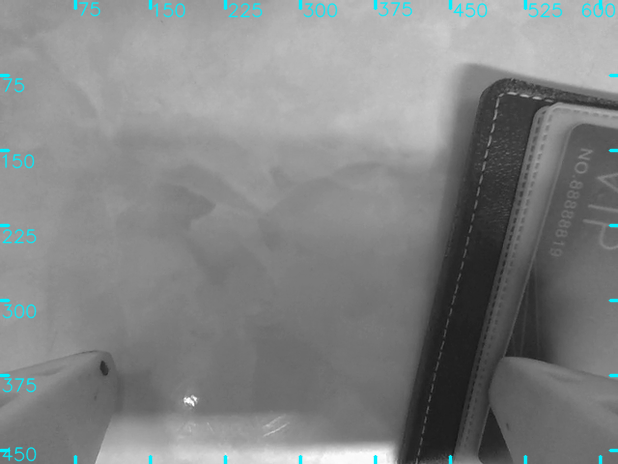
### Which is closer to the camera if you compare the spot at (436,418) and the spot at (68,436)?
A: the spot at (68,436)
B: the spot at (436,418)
A

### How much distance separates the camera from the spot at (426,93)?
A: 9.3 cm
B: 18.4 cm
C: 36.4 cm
A

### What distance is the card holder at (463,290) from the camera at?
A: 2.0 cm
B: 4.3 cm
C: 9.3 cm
C

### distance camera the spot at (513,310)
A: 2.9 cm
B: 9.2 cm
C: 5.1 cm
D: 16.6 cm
B

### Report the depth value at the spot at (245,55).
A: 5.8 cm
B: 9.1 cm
B

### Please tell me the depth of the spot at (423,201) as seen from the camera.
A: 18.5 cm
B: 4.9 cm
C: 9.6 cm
C

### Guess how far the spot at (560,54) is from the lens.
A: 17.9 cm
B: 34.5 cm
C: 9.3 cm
C

